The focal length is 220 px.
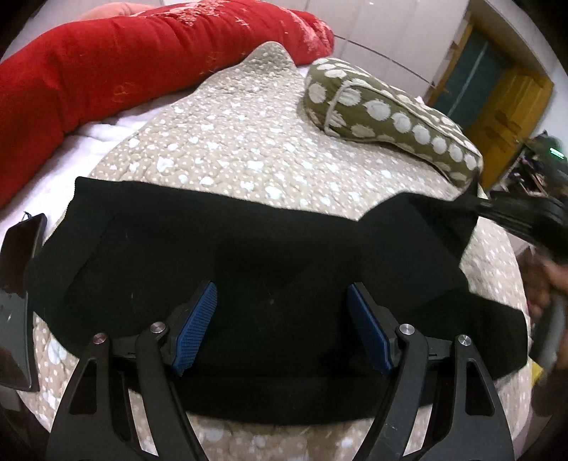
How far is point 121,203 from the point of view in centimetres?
12.9

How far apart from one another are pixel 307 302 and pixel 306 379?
1.79 inches

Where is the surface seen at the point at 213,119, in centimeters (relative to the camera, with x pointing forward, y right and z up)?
(25.9, -9.2, 15.4)

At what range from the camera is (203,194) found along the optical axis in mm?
158

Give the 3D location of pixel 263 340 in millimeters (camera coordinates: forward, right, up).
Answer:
(106, -9, -57)

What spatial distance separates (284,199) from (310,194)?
0.097ft

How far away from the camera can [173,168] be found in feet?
0.603

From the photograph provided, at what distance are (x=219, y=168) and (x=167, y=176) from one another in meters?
0.052

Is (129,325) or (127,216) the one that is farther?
(127,216)

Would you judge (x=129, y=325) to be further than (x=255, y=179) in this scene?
No

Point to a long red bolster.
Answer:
(124, 71)

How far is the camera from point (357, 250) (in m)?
0.151

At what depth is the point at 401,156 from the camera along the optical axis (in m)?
0.337

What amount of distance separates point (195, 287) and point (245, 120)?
254 mm

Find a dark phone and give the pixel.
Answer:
(18,284)

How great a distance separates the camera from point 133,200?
0.132m

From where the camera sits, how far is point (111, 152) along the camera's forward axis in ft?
0.563

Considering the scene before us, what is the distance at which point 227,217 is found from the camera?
0.148 m

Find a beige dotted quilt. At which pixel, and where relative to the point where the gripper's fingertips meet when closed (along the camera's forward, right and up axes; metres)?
[227,142], offset (0.103, -0.061, 0.139)

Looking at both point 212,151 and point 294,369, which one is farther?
point 212,151
